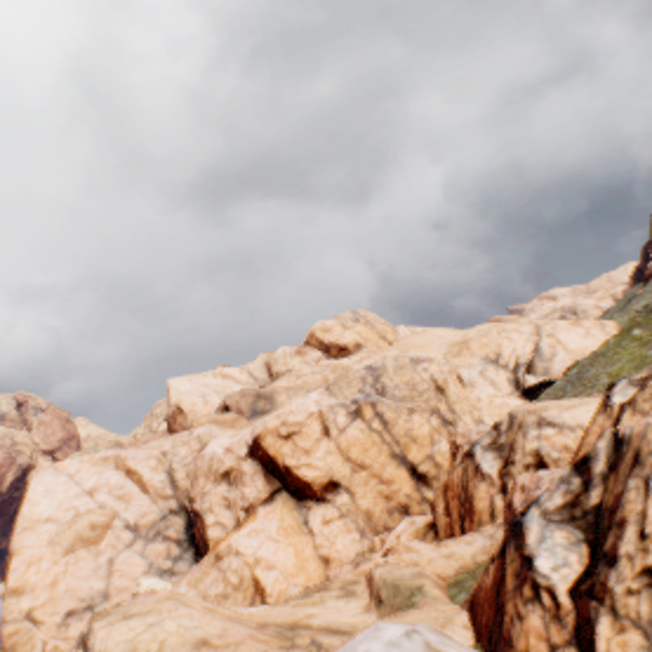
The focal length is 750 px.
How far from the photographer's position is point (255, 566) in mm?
61617

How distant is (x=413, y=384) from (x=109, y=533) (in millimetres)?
33234

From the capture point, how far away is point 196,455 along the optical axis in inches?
3015

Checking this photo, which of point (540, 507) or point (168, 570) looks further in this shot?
point (168, 570)

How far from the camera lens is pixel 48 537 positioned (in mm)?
72409

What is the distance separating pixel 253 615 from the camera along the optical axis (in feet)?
117

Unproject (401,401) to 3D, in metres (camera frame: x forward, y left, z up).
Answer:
(71.81, -6.91, -7.29)

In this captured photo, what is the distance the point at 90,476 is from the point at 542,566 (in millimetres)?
66198

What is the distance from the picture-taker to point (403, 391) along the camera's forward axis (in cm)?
7218

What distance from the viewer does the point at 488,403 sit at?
7728cm

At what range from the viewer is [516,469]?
46329mm

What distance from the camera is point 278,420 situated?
228 feet

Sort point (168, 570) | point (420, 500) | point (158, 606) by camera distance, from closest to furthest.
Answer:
point (158, 606) < point (420, 500) < point (168, 570)

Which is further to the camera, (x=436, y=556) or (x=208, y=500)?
(x=208, y=500)

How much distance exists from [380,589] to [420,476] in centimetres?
3323

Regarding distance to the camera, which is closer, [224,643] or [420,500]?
[224,643]

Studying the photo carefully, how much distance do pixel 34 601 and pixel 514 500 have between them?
56.1 metres

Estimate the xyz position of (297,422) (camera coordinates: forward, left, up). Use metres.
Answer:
(69.49, 2.80, -9.05)

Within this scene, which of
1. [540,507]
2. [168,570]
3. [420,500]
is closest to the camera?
[540,507]

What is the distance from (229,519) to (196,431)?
43.7 ft

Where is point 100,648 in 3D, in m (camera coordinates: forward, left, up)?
(30.16, 9.18, -13.06)

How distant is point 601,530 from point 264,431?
51.8m

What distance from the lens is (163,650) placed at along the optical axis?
29.0 m
